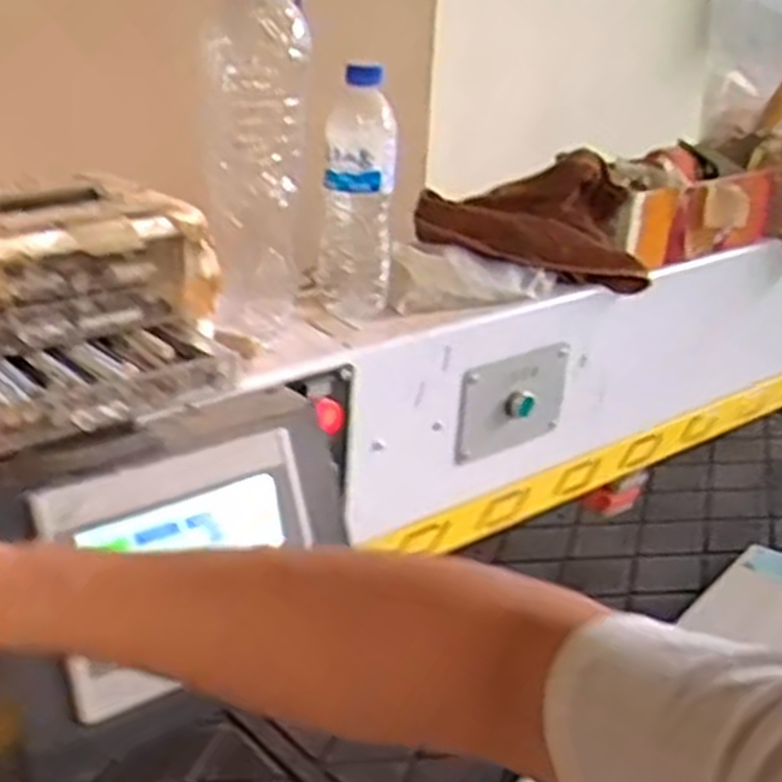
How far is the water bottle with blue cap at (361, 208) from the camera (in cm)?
92.8
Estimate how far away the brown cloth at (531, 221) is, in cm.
106.1
